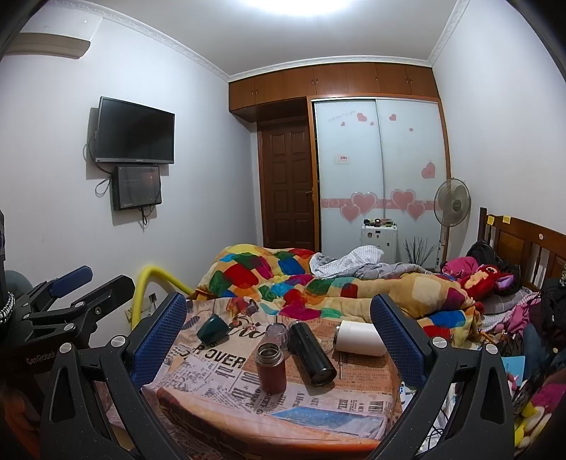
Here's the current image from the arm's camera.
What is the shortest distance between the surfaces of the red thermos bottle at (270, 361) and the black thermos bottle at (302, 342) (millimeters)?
48

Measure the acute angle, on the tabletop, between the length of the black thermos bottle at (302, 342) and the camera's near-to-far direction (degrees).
16

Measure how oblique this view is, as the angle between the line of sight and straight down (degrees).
78

